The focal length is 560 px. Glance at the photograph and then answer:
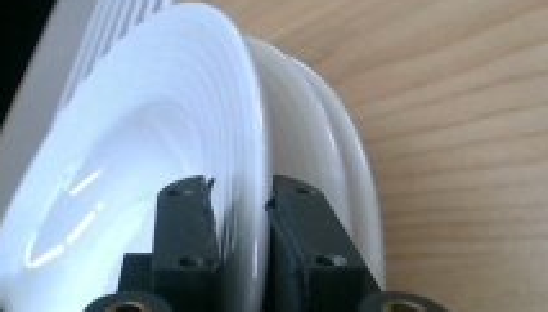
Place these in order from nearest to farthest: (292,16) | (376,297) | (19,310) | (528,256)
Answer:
(376,297)
(528,256)
(19,310)
(292,16)

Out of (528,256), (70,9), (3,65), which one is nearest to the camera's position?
(528,256)

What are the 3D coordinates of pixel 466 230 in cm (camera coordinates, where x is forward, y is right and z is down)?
(14.4, 4.6, 1.9)

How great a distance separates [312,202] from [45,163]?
6.96 inches

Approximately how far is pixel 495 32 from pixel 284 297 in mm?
118

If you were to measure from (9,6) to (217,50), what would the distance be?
1263mm

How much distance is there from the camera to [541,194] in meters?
0.136

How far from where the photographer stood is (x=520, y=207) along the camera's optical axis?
13.8 centimetres

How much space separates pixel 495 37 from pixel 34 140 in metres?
0.395

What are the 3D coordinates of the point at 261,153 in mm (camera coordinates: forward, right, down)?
(101, -3, 0)

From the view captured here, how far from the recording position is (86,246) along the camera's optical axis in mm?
224

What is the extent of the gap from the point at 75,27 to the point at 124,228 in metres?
0.375

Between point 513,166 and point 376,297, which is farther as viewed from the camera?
point 513,166

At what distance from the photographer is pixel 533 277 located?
128 millimetres

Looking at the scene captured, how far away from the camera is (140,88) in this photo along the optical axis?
0.629 ft

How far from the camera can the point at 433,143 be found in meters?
0.164

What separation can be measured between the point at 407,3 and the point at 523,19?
4.5 cm

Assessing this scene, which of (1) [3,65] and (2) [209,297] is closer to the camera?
(2) [209,297]

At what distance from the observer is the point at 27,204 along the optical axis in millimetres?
237

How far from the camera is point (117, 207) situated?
0.707 ft

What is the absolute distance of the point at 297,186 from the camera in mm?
100

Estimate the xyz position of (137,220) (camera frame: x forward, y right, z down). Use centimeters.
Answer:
(20.5, -5.2, 2.4)

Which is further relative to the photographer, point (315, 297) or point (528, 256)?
point (528, 256)
